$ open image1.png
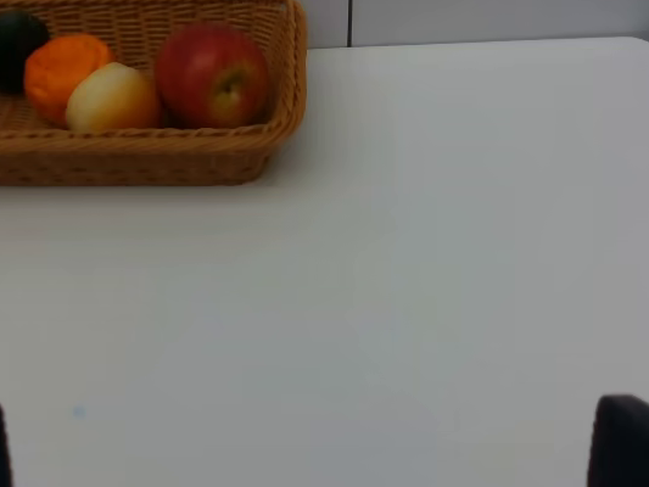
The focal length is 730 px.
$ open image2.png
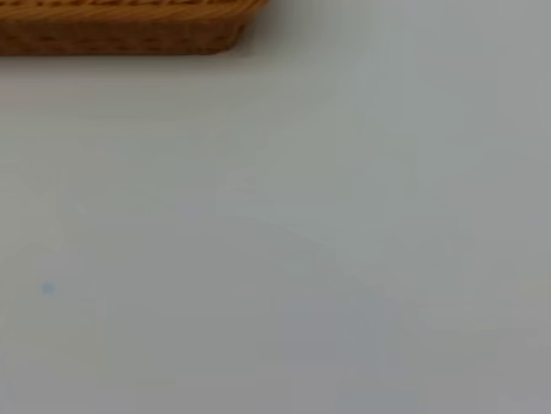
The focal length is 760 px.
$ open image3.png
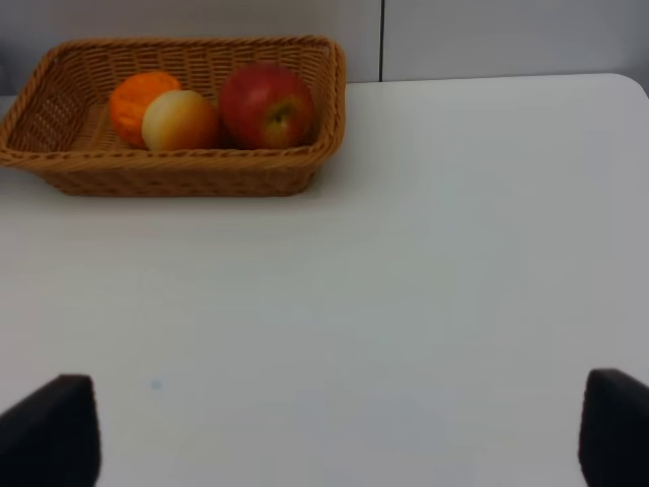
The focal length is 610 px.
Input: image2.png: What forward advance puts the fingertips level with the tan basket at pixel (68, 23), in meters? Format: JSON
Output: {"estimate_m": 0.401}
